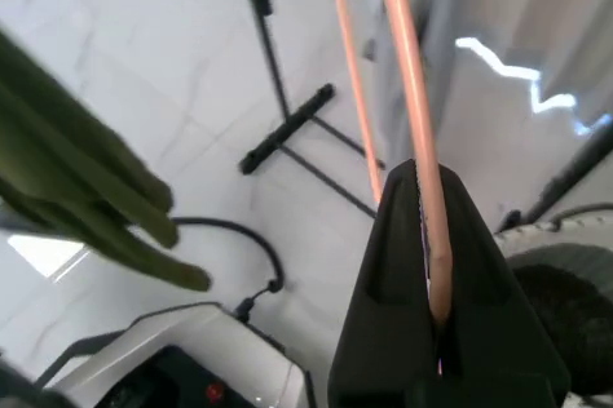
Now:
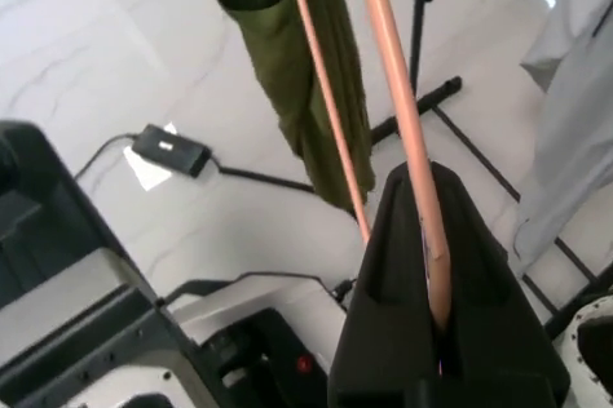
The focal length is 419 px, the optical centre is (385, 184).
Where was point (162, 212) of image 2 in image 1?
[41, 283]
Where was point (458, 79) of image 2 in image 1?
[329, 86]
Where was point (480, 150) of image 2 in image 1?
[363, 147]
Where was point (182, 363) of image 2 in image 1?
[26, 404]
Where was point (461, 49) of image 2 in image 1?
[327, 58]
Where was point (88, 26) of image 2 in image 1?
out of view
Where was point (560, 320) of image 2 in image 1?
hidden
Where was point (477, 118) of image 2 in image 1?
[355, 118]
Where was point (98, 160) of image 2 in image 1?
out of view
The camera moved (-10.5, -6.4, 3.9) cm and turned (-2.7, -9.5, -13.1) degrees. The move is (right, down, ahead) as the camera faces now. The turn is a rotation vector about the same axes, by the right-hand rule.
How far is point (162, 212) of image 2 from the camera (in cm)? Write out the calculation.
Same point in image 1: (41, 283)
Lens distortion: too large to triangulate
Estimated depth ~ 117.9 cm
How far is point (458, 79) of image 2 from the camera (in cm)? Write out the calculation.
Same point in image 1: (329, 86)
Lens distortion: small
With the camera's turn undone = (329, 86) rotated by (2.7, 9.5, 13.1) degrees = (424, 63)
Parallax in x = 424 - 458 = -34 px
Pixels from centre = 424 - 385 = 39 px
Depth = (focal length * move right - pixels from centre * move ahead) / parallax = (419 * (-10.5) - 39 * 3.9) / (-34) = (-4399.5 - 152.1) / (-34) = -4551.6 / (-34) = 133.9 cm
